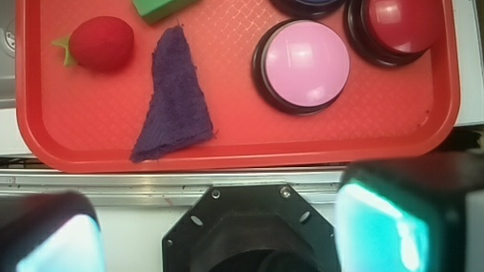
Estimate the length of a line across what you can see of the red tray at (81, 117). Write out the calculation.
Actual span ~ 41.7 cm
Edges: (17, 19), (452, 19)
Apparent span = 452 - 17 = 435 px
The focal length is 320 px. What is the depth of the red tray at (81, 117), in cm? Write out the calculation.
Depth = focal length * actual span / apparent span = 320 * 41.7 / 435 = 30.7 cm
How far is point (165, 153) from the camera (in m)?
0.285
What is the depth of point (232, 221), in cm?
24.7
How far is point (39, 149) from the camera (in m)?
0.279
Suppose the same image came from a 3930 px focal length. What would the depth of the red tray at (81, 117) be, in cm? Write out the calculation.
Depth = focal length * actual span / apparent span = 3930 * 41.7 / 435 = 376.7 cm
